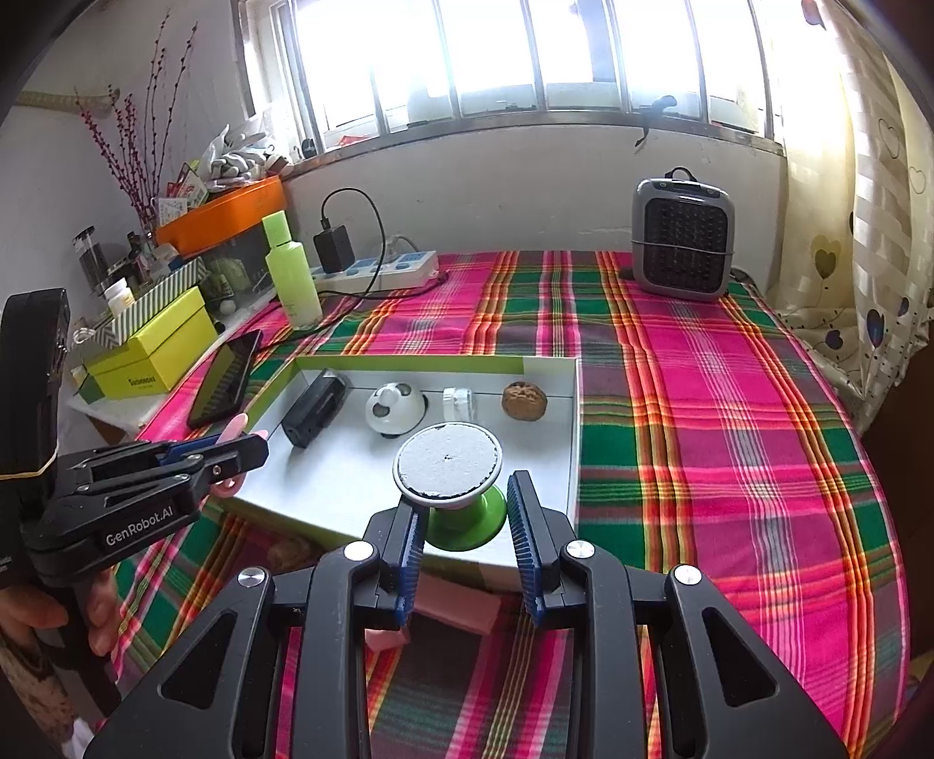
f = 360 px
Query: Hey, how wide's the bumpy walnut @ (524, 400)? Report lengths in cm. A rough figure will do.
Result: 3 cm
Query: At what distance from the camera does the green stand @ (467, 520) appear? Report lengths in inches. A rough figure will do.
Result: 4 in
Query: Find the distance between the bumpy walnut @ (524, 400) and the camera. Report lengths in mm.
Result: 227 mm
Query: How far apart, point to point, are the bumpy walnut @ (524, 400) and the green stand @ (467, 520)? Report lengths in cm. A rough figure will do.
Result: 13 cm
